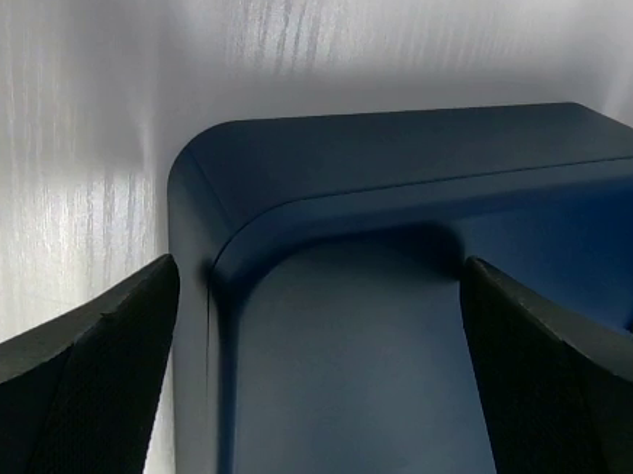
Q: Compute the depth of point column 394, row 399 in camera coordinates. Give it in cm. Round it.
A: 17 cm, roughly.
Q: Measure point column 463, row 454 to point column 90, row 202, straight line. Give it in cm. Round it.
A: Approximately 15 cm.
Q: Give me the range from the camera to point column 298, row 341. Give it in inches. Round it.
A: That's 6 in.
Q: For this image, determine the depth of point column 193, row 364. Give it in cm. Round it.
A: I'd estimate 17 cm.
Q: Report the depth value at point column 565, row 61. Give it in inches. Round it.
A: I'd estimate 8 in.
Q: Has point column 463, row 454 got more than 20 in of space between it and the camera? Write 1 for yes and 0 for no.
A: 0
